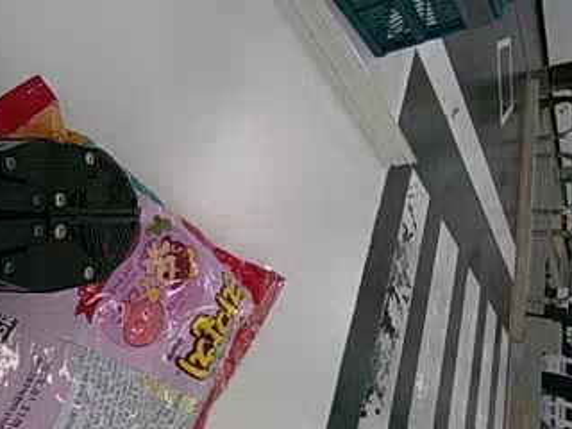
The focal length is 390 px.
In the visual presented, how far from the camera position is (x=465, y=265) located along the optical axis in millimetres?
3858

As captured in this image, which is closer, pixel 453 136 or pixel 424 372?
pixel 424 372

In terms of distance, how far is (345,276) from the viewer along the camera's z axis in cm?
49.7

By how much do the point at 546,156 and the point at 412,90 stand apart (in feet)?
20.10

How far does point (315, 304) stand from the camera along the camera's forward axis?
443 mm

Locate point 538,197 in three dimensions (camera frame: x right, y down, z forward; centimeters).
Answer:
(438.2, -29.7, 703.7)

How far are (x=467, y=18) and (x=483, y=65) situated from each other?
4.84 metres

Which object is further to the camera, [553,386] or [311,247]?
[553,386]

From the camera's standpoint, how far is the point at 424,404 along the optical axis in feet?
9.54

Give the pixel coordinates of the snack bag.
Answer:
[168,313]

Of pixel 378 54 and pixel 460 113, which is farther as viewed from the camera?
pixel 460 113

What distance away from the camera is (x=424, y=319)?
2.92 meters

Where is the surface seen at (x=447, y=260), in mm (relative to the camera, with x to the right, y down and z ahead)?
(1361, 386, 3385)

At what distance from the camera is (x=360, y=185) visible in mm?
534

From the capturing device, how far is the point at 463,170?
384.2cm

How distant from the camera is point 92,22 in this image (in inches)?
9.76

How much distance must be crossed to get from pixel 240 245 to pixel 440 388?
11.211 ft

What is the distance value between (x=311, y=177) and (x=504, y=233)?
582.2cm
